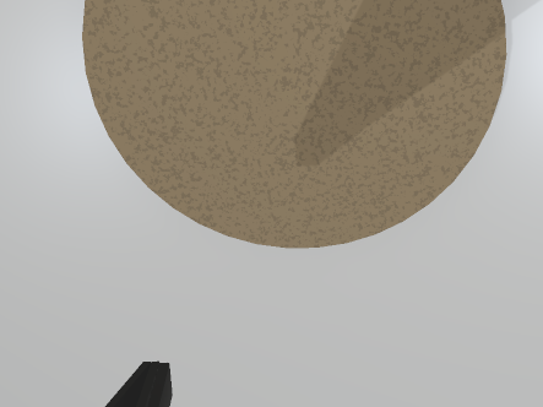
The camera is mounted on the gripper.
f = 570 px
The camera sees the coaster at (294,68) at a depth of thirteen centimetres.
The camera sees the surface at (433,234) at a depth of sixteen centimetres.
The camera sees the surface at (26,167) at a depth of sixteen centimetres.
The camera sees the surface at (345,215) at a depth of sixteen centimetres.
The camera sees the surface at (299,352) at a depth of nineteen centimetres.
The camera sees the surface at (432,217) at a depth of sixteen centimetres.
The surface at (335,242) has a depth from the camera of sixteen centimetres.
